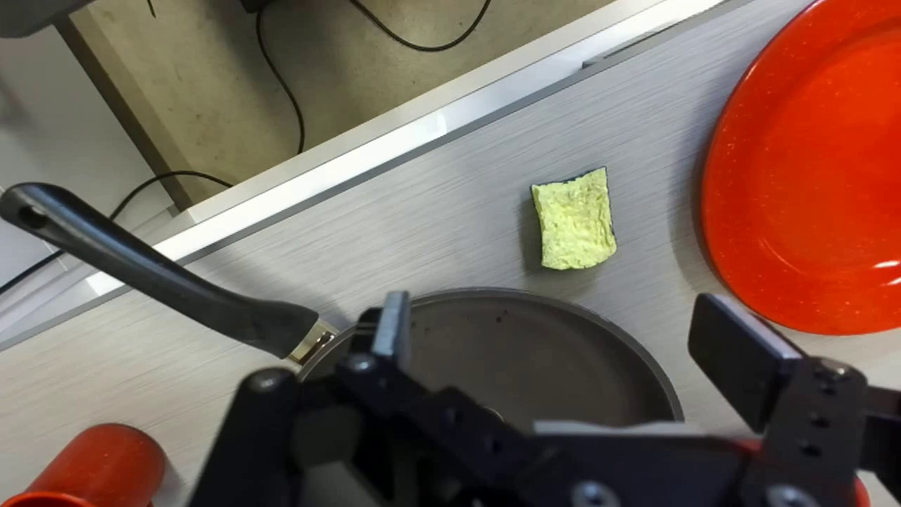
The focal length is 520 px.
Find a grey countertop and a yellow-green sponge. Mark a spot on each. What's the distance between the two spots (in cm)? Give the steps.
Grey countertop: pixel (436, 204), depth ≈ 37.1 cm
Yellow-green sponge: pixel (573, 222), depth ≈ 36.4 cm
Difference in the image plane ≈ 9.7 cm
Depth difference = 37.1 - 36.4 = 0.7 cm
Total distance = sqrt(difference in the image plane^2 + depth difference^2) = sqrt(9.7^2 + 0.7^2) = 9.7 cm
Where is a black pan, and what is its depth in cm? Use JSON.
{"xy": [521, 345], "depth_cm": 41.2}
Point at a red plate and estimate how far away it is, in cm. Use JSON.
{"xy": [816, 196], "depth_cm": 37.1}
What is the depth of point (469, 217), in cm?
37.5
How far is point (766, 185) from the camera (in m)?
0.36
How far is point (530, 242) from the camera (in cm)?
38.3
